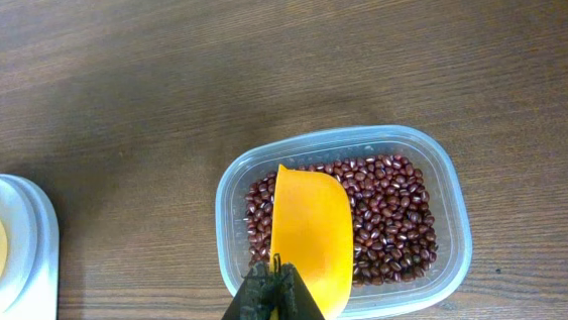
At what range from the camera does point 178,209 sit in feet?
1.036

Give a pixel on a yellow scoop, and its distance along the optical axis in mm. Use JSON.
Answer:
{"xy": [310, 234], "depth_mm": 112}

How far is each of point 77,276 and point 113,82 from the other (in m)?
0.209

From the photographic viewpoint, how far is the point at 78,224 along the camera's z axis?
0.333 m

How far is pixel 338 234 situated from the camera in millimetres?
115

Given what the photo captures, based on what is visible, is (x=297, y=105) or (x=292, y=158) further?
(x=297, y=105)

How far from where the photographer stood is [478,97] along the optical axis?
0.939 ft

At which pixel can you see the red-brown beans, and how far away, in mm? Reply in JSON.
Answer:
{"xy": [391, 215], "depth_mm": 238}

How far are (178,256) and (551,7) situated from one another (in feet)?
1.331

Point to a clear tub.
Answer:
(458, 245)

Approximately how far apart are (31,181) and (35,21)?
21.4 centimetres

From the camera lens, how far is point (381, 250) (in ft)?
0.769

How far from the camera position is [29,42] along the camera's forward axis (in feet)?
1.333

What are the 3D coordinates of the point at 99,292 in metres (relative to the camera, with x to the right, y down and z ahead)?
(-0.179, 0.128, 0.312)

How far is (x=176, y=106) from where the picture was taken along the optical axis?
0.343 meters

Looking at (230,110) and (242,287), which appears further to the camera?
(230,110)

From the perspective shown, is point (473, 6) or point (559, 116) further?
point (473, 6)

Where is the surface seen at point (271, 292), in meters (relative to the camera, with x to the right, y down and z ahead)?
(-0.003, 0.030, 0.075)

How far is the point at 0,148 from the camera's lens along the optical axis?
37.6cm

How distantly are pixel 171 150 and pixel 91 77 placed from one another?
0.479 ft
